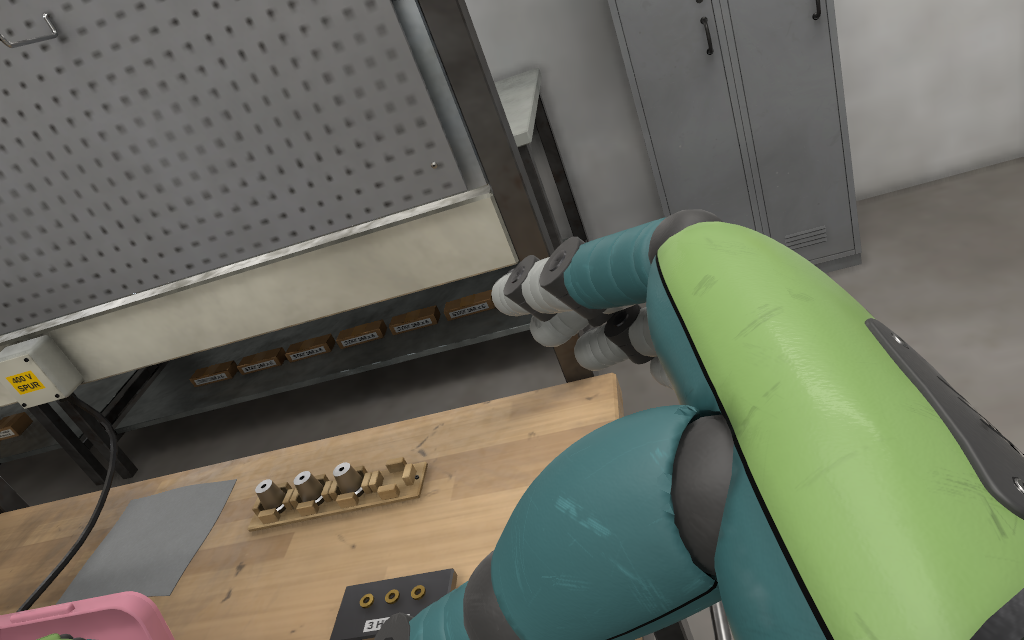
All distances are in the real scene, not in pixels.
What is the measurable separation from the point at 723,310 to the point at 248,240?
85.3 centimetres

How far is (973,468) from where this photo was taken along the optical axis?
0.081 meters

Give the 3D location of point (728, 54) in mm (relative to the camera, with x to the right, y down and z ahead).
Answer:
(639, -784, 2116)

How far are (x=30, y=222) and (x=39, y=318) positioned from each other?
15.0 centimetres

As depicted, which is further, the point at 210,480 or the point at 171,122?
the point at 210,480

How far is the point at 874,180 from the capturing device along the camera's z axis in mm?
2757

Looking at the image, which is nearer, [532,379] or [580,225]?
[532,379]

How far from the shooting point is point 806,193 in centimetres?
232.9

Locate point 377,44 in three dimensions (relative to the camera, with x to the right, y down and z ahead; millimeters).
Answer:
(-139, -285, 740)

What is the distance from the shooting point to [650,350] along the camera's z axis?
0.212 meters

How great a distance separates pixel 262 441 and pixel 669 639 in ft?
6.875

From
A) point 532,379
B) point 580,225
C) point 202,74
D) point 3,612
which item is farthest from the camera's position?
point 580,225

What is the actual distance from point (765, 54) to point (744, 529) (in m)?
2.293

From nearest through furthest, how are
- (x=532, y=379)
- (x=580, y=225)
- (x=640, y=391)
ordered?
(x=640, y=391)
(x=532, y=379)
(x=580, y=225)

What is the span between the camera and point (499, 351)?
279.7 centimetres

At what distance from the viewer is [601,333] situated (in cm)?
22.5

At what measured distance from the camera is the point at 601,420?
2.931 ft

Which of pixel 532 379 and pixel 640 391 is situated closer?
pixel 640 391

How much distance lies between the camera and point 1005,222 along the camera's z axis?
7.805 feet

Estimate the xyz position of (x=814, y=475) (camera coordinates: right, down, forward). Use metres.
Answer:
(0.034, 0.018, 0.081)

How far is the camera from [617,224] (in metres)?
2.939

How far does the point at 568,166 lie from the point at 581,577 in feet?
9.190

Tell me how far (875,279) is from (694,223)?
2.517m
